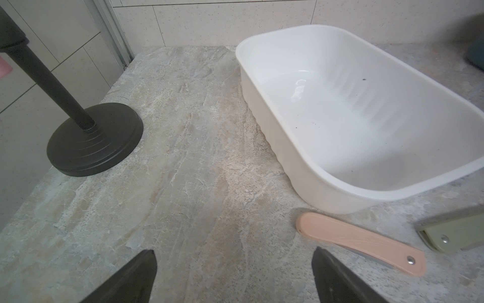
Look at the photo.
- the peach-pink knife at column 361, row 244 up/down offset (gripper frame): 3.3 cm down
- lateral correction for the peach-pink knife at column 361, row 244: Right
